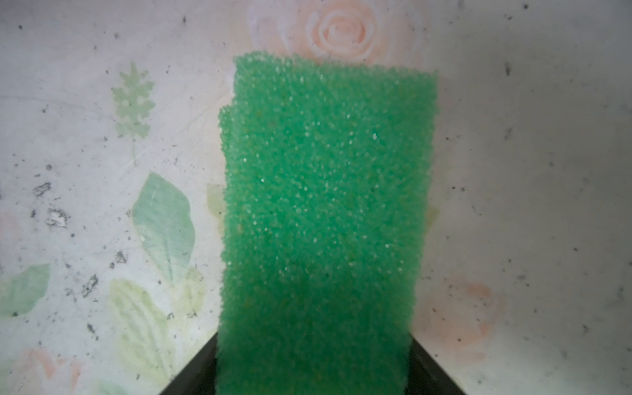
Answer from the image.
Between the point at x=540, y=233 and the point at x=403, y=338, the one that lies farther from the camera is the point at x=540, y=233.
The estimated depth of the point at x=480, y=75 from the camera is 0.12 m.
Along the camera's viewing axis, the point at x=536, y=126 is 0.12 m out.
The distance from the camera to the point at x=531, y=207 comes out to 0.12 m.
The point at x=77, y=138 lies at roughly 0.11 m from the camera.
